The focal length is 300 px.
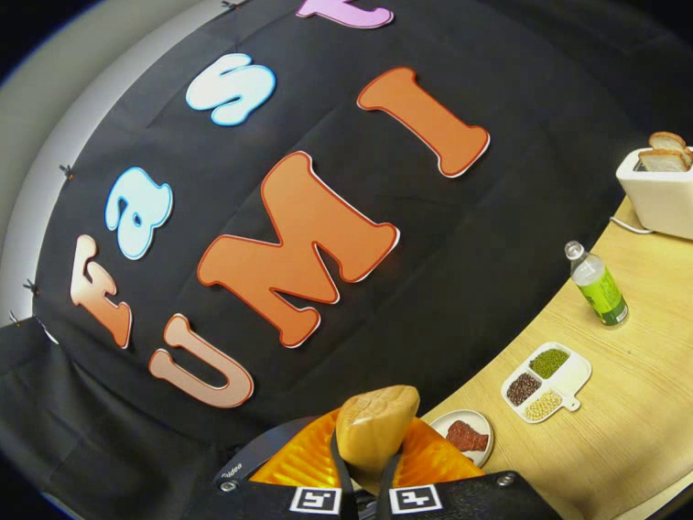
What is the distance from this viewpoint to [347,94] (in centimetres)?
53.0

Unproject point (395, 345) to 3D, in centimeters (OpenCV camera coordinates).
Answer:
(11.0, 21.7, 62.1)

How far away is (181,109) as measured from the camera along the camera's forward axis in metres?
0.539

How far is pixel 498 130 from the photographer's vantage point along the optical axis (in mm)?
526

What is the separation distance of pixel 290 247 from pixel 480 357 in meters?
0.534

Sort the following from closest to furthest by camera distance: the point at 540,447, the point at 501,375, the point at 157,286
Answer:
the point at 540,447
the point at 501,375
the point at 157,286

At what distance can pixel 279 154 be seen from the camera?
21.89 inches

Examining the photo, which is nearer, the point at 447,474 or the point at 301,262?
the point at 447,474

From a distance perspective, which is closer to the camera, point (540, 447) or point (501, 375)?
point (540, 447)

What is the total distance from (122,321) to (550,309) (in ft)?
3.734

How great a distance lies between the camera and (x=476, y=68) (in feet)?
1.624

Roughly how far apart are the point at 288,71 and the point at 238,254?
0.483m

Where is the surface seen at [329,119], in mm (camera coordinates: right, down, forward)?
(-39, -331, 542)

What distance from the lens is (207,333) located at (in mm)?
631

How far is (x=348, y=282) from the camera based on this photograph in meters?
0.597

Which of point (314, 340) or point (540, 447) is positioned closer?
point (540, 447)

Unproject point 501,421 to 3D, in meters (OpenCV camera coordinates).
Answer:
(0.295, 0.349, 0.421)

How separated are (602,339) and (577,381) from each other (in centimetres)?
10.4

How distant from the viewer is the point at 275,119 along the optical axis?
0.543 metres

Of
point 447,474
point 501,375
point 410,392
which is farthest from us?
point 501,375

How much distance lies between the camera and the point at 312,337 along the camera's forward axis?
62.2 cm

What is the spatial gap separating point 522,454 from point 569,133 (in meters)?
0.805

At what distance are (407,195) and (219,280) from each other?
17.63 inches
